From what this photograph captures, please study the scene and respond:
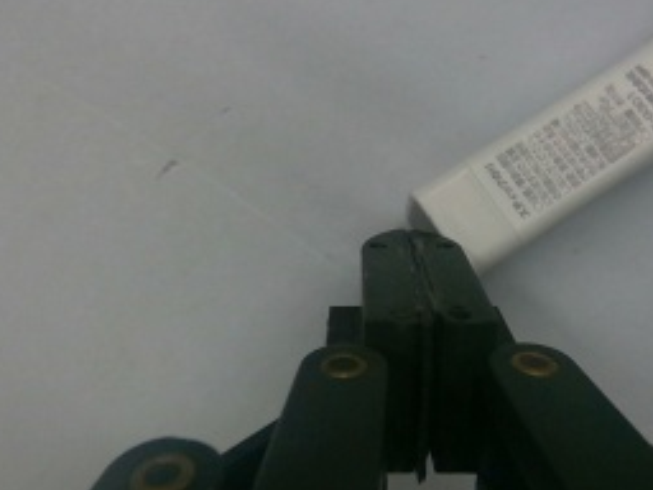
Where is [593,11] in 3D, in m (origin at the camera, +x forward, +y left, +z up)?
(0.133, -0.066, 0.058)

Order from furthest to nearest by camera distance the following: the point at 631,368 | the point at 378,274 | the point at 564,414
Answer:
the point at 631,368, the point at 378,274, the point at 564,414

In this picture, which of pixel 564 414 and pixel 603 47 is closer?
pixel 564 414

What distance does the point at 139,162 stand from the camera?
128 mm

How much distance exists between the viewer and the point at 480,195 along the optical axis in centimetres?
9.5

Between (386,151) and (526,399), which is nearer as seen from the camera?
(526,399)

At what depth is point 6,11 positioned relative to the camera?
0.140 metres

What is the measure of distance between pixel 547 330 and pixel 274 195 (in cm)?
6.5

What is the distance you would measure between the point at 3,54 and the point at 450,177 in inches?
4.47

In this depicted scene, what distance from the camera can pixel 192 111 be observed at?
13.1 cm

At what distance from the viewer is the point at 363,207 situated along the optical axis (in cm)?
12.2

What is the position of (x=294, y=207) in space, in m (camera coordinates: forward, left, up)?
(0.123, 0.007, 0.008)

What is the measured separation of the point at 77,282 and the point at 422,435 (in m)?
0.082

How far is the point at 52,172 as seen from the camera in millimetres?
129

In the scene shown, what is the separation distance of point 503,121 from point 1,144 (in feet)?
0.380

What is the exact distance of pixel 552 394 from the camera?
2.50 inches

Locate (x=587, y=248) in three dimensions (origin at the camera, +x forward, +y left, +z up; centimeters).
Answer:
(11.7, -5.7, -0.1)

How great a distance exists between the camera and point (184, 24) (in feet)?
0.450

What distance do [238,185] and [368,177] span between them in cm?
2.9

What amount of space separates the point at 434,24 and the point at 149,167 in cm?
7.6

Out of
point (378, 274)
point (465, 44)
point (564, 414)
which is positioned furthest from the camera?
point (465, 44)

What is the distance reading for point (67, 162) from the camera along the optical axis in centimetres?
12.9

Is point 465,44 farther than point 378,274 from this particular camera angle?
Yes
